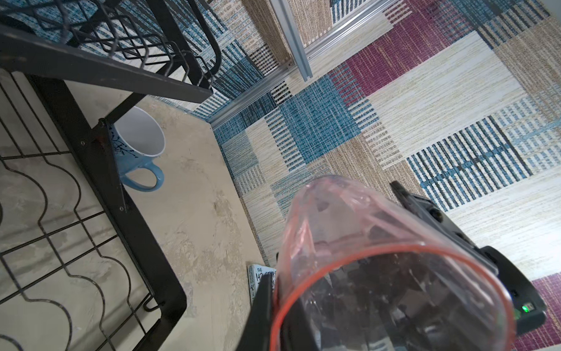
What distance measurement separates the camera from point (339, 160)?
2.168 feet

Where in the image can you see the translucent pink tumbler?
(363, 243)

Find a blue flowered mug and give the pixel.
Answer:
[140, 149]

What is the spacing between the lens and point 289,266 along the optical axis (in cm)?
8.4

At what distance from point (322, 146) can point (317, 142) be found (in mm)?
20

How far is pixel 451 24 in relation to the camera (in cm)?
56.2

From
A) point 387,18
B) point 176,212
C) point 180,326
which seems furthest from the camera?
point 387,18

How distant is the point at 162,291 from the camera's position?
12.39 inches

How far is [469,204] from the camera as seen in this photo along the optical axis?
54.9cm

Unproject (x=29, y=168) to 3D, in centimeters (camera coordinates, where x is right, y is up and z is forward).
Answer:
(-30.1, 0.8, 24.9)

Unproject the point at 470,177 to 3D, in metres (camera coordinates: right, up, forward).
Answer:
(0.488, -0.004, 0.547)

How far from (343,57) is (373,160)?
0.322 metres

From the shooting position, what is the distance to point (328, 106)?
674 millimetres

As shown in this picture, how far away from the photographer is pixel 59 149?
284mm

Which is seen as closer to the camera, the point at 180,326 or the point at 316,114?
the point at 180,326

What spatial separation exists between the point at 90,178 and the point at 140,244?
0.363ft

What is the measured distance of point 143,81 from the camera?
143 millimetres

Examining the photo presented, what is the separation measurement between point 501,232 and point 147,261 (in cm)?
76.5

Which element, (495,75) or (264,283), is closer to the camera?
(264,283)
